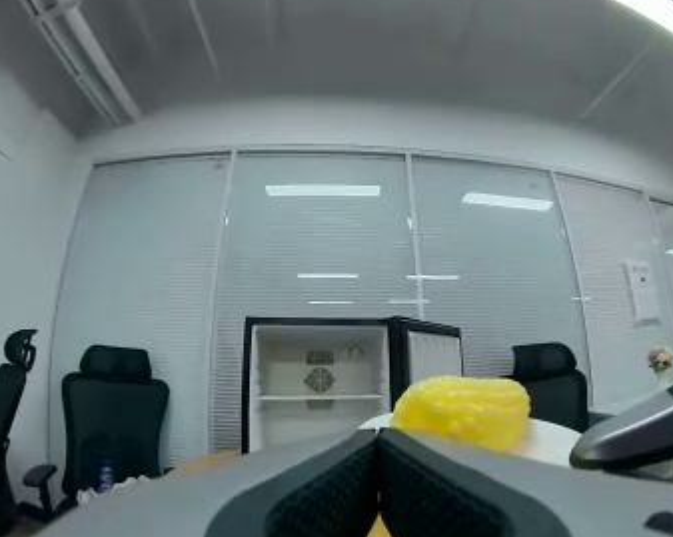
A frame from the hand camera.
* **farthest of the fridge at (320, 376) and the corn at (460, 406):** fridge
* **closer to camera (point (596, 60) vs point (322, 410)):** point (322, 410)
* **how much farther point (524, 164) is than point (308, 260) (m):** 0.25
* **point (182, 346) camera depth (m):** 1.43
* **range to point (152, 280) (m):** 1.55
